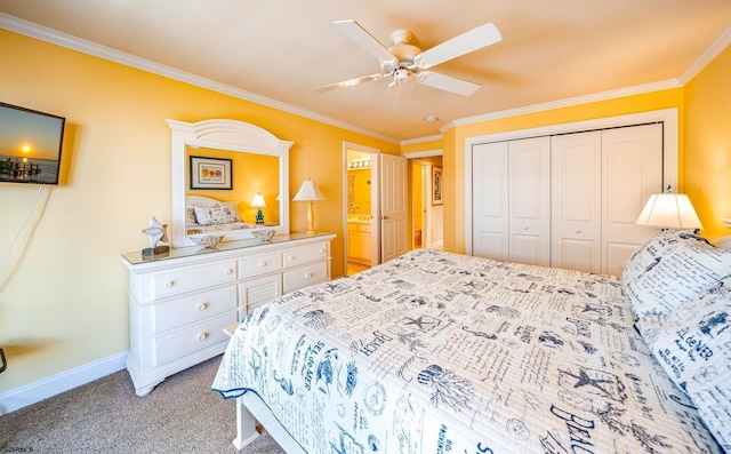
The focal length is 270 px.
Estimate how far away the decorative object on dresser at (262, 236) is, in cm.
256.4
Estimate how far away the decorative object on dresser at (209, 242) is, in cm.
234.9
